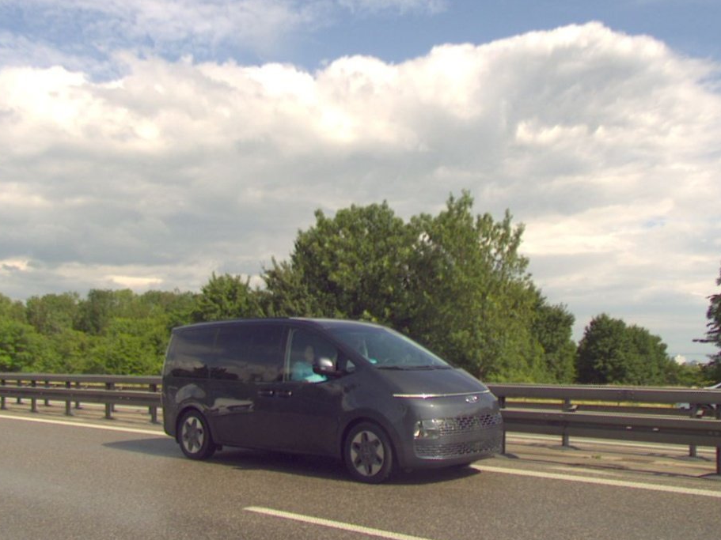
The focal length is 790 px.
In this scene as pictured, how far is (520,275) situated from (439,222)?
19.4 feet

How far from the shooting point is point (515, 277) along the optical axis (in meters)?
44.4

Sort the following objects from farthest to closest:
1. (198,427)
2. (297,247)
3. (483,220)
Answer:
(297,247) > (483,220) > (198,427)

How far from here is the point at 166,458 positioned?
11.1 m

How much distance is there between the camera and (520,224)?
146ft

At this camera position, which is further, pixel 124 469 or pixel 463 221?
pixel 463 221

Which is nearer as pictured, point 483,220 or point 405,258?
point 483,220

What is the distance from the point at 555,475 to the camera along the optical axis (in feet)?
30.5

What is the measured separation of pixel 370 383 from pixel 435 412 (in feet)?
2.88

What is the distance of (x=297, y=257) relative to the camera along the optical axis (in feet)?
175

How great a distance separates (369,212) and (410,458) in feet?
139

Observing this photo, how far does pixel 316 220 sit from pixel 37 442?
40.1 metres

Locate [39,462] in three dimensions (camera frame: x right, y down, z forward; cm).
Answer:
(-451, 262, 1070)

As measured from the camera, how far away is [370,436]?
8.86 m

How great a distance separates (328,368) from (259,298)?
135ft

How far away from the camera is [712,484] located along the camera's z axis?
8709mm

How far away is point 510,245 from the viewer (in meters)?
44.3

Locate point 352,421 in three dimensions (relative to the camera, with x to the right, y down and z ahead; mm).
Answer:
(-94, 1676, 8885)

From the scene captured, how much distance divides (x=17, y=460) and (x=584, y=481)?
7821 mm

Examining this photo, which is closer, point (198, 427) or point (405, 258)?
point (198, 427)

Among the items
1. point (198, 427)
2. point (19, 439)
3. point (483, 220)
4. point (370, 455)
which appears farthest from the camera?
point (483, 220)

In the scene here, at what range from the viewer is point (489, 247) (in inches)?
1674

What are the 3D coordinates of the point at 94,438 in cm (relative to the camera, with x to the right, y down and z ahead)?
(-494, 303, 1420)
